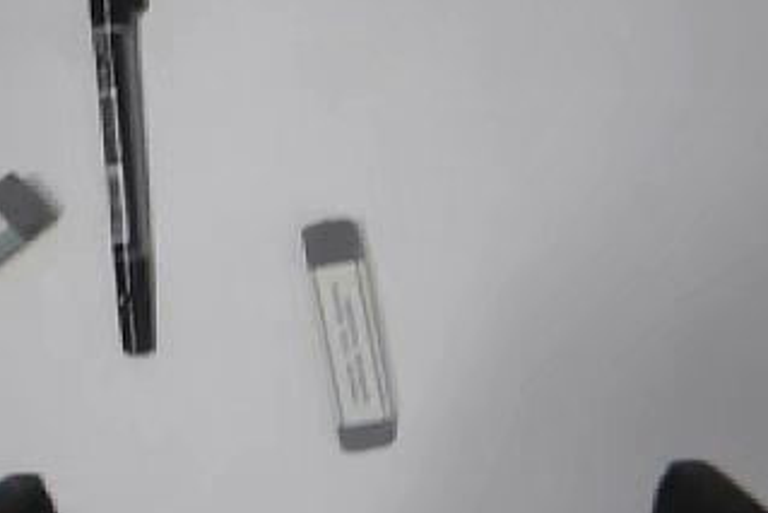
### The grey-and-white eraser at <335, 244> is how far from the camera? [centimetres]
31.4 cm

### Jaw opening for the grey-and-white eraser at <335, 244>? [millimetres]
16 mm

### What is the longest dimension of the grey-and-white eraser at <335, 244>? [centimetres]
6.3 cm

